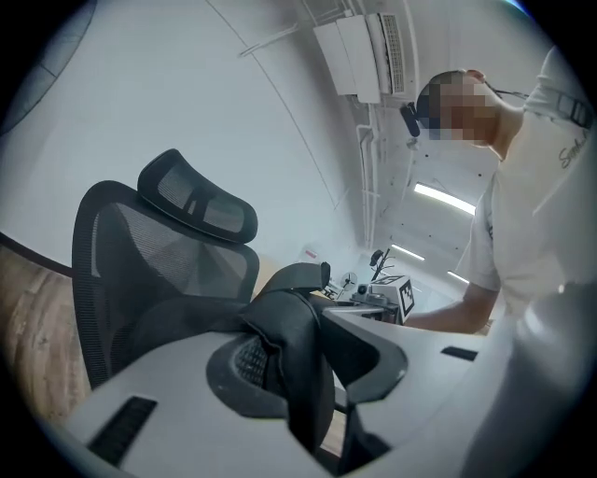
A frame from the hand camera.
Okay, how far behind the surface at [236, 300] does the surface at [312, 243] sit, in m? Round it. Tell me briefly.
Measured from the camera, the surface at [312, 243] sits behind the surface at [236, 300] by 2.2 meters.
Okay, how far behind the surface at [190, 271] does the surface at [379, 180] sit, in m? Round it. Tell me briefly.
Measured from the camera, the surface at [379, 180] sits behind the surface at [190, 271] by 2.4 meters.
Okay, how far behind the surface at [308, 242] does the surface at [336, 244] sit, in m? Round it. Tell me briefly.
Measured from the camera, the surface at [336, 244] sits behind the surface at [308, 242] by 1.1 meters.
Report the depth value at the surface at [256, 269]. (Unit: m) Round it. Tell me briefly.
Looking through the camera, the surface at [256, 269] is about 0.5 meters away.
I'd like to know the distance between the surface at [256, 269] and the surface at [312, 243]. (Unit: m) Round it. Tell me briefly.
Going straight from the surface at [256, 269] to the surface at [312, 243] covers 2.1 meters.
